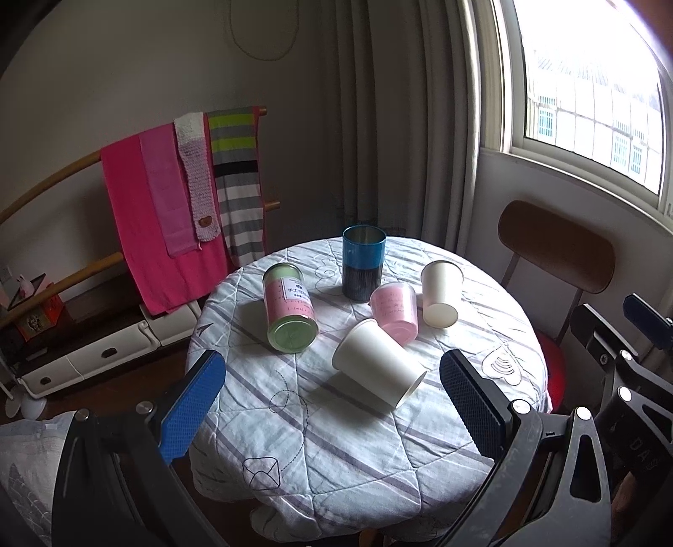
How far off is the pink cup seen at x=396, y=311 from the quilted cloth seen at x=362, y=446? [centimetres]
16.8 cm
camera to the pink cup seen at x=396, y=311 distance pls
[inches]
12.4 in
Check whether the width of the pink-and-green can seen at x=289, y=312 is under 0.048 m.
no
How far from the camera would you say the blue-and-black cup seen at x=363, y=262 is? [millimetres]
377 mm
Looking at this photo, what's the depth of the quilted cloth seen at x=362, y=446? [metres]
0.217 m
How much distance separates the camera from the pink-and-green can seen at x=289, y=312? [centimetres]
30.8 cm
